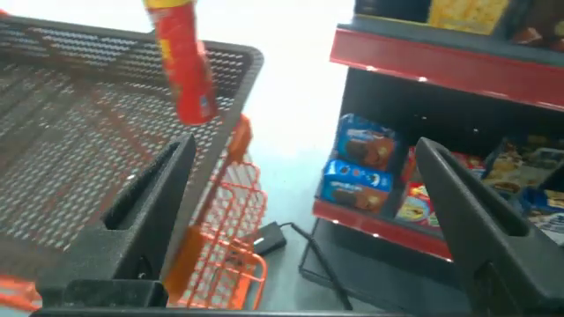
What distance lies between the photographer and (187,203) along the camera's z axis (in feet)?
0.847

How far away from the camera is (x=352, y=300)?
3.514 ft

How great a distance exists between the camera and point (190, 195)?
10.34 inches
